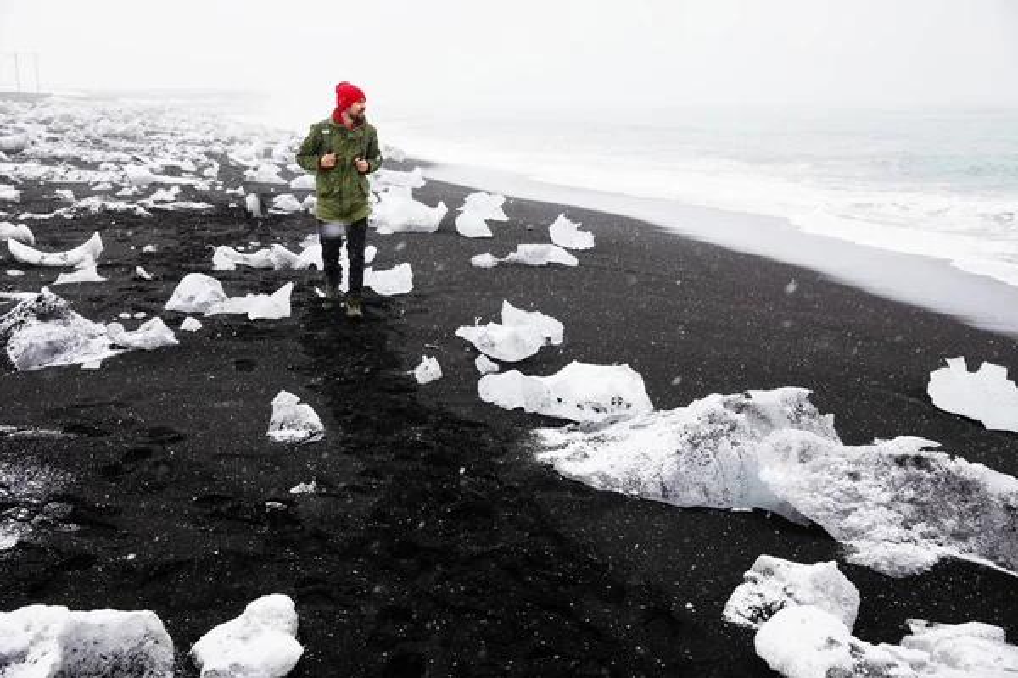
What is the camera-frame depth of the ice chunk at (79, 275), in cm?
525.4
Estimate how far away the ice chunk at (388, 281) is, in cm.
570.3
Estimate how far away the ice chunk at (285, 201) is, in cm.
889.8
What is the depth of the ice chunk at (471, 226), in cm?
796.9
